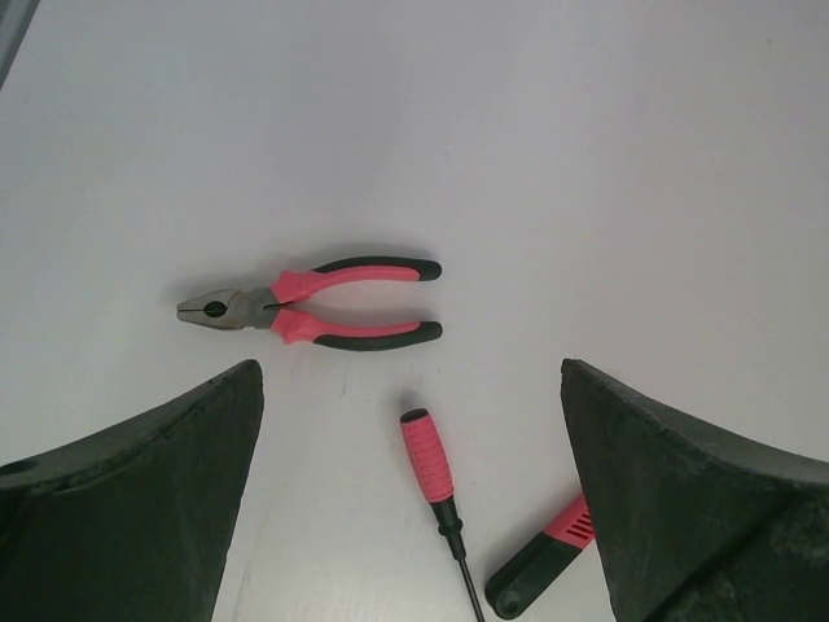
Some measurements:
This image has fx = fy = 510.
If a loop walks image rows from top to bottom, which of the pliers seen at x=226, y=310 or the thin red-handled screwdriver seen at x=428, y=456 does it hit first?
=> the pliers
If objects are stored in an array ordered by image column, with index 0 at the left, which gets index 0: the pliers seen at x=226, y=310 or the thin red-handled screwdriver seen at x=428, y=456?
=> the pliers
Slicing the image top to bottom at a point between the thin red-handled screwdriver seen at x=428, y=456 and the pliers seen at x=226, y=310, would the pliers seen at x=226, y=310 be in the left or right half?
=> left
